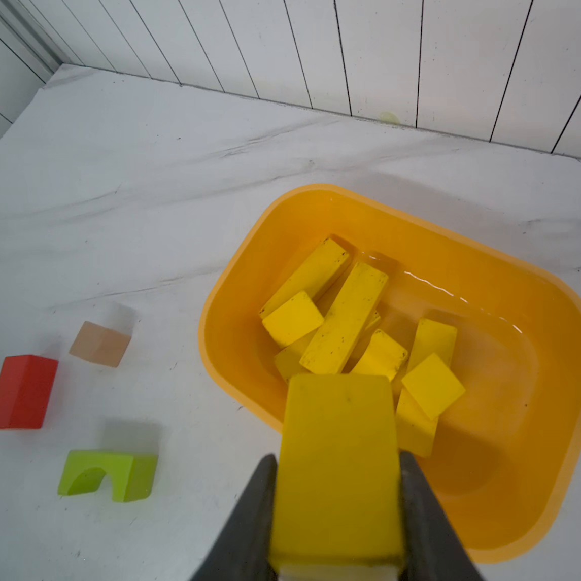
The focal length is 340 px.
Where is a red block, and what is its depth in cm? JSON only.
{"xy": [19, 403], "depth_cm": 30.0}
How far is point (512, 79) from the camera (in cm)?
29.0
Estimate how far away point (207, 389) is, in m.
0.299
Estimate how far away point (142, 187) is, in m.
0.403
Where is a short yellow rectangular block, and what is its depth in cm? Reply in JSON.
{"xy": [336, 494], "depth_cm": 7.9}
